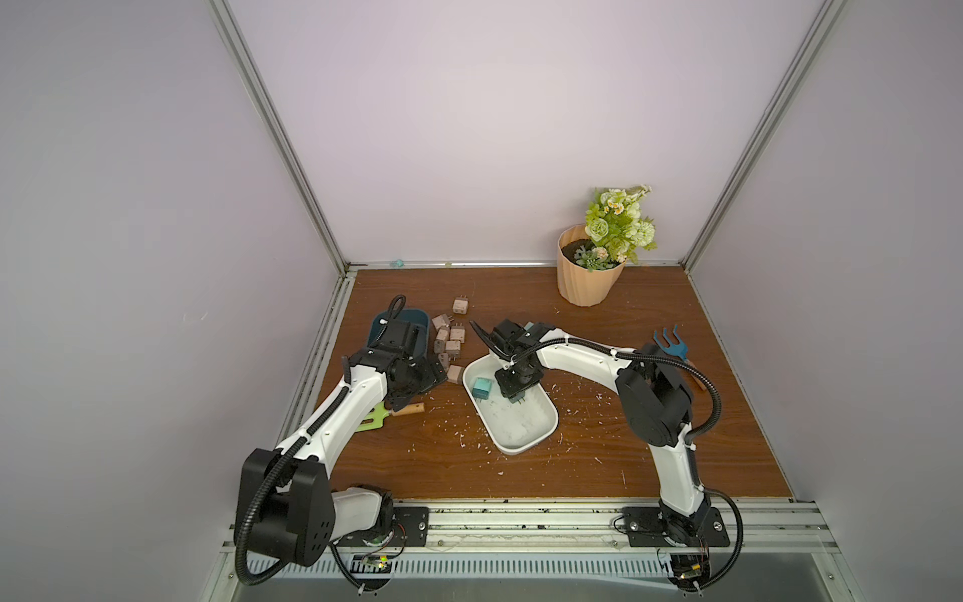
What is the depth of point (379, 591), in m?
0.688
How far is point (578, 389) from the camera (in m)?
0.947
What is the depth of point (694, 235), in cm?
115.2
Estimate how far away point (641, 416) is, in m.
0.524
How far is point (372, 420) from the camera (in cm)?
89.2
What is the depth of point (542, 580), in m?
0.702
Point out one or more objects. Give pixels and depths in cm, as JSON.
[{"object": "brown plug far single", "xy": [460, 304], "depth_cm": 110.8}, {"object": "peach ribbed flower pot", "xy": [579, 285], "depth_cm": 103.4}, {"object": "green artificial flower plant", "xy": [616, 230], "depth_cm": 93.4}]
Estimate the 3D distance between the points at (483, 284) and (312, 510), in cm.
84.0
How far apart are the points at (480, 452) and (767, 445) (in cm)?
70.2
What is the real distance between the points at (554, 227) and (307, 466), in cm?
88.3
